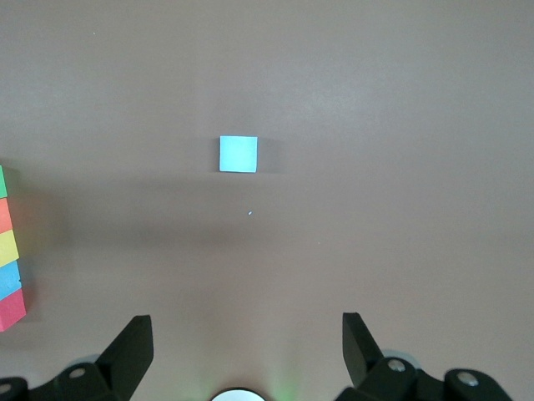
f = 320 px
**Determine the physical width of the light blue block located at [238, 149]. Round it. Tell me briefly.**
Around 6 centimeters across.

